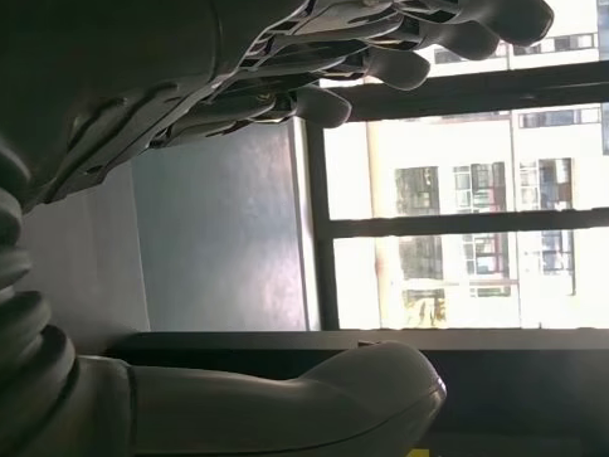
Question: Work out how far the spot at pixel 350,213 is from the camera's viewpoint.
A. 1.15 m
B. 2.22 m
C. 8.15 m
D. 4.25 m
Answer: B

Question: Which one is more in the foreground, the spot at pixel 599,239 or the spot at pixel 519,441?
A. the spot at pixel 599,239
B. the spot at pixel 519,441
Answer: B

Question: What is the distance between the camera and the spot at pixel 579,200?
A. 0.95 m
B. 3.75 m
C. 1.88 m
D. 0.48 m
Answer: C

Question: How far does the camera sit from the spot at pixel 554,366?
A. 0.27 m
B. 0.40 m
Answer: A

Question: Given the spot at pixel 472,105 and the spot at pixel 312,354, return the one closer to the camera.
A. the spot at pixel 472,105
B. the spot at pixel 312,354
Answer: B

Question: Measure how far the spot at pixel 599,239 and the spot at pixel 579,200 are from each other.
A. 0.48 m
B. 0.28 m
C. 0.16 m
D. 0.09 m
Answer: C

